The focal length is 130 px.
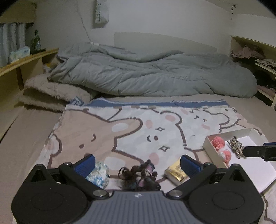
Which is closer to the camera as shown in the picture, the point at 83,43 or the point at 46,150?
the point at 46,150

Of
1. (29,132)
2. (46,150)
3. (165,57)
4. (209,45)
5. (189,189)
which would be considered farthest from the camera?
(209,45)

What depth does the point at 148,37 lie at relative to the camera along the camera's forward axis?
101.9cm

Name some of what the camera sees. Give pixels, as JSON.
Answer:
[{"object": "dark hair tie", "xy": [138, 175]}]

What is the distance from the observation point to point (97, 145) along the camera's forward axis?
41.9 centimetres

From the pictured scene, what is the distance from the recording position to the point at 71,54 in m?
0.706

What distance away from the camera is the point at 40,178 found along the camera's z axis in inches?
2.81

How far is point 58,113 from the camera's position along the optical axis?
574 millimetres

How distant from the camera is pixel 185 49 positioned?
111.5 centimetres

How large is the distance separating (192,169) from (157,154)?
0.961ft

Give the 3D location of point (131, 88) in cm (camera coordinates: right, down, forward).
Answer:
(-3.9, -21.7, 72.7)

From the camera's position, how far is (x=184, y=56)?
0.990 metres

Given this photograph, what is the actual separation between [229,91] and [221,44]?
79.1cm

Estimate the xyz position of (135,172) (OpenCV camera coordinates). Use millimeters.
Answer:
(-5, 110, 287)

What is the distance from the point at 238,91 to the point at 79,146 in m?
1.227

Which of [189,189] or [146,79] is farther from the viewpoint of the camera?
[146,79]

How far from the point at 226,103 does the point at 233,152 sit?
19.48 inches

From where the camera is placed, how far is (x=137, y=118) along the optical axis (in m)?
0.535
